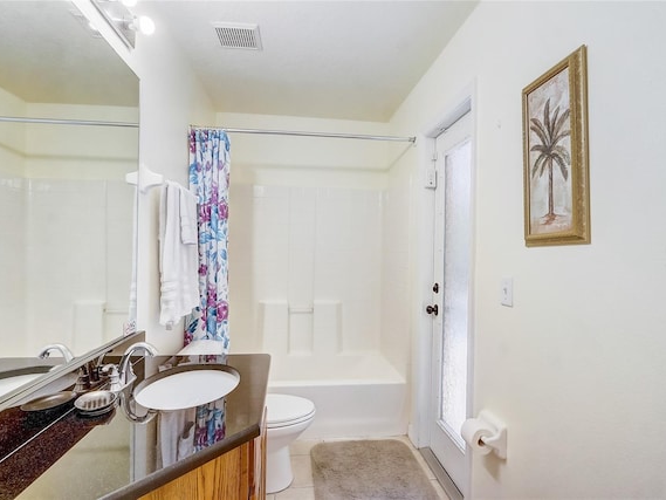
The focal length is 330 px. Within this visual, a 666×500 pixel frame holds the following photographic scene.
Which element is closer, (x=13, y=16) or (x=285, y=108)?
(x=13, y=16)

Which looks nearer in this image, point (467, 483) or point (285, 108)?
point (467, 483)

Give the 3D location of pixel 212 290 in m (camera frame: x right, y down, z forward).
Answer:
(-0.77, 0.26, 2.11)

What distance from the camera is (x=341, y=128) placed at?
9.68ft

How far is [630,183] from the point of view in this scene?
815 millimetres

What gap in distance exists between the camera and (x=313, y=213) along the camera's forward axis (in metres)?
2.96

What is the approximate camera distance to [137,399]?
1053 millimetres

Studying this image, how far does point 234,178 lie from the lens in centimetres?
288

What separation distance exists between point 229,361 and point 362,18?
5.65 feet

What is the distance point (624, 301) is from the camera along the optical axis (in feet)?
2.73

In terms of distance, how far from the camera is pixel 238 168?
114 inches

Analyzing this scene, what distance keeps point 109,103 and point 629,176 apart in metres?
1.62

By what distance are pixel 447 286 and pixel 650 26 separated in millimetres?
1442

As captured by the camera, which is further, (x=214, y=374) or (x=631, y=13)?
(x=214, y=374)

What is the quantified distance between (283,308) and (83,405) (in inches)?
78.4

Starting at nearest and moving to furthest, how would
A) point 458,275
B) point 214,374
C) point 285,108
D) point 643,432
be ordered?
point 643,432 < point 214,374 < point 458,275 < point 285,108

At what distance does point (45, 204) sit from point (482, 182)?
154cm

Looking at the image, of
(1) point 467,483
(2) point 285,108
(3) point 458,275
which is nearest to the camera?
(1) point 467,483

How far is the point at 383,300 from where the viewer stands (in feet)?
9.81

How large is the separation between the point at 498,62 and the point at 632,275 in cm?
100

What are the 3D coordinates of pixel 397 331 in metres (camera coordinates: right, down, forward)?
(0.50, 0.64, 2.56)

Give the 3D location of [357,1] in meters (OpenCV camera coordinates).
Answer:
(0.11, -1.14, 1.52)

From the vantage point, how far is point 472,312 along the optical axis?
1.52 meters
